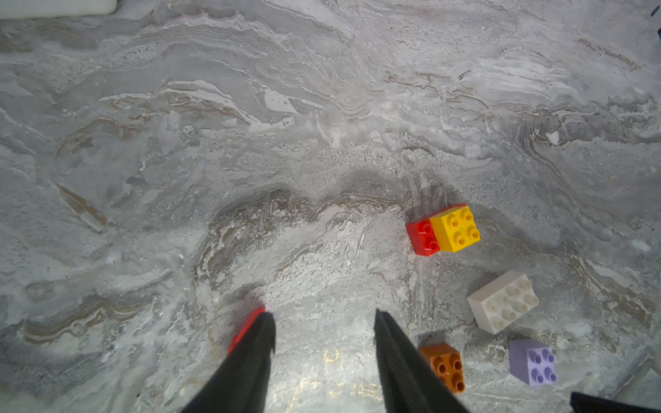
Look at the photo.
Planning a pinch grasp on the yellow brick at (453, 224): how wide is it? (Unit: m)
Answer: About 0.039 meters, judging by the image.
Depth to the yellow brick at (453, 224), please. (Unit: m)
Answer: I'd say 0.216 meters.
